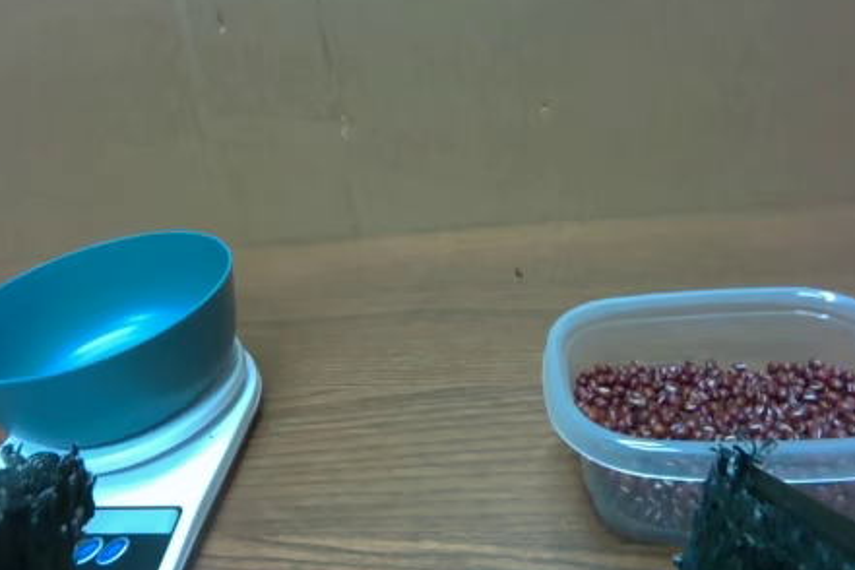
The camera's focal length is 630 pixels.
Q1. Distance of the white scale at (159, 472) from the gripper fingertips?
A1. 29.0 cm

Q2. Should you shift left or right to be lined up with the teal-blue bowl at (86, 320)?
A2. left

Q3. What distance along the pointing axis separates the jaws from the teal-blue bowl?
A3. 30.2 cm

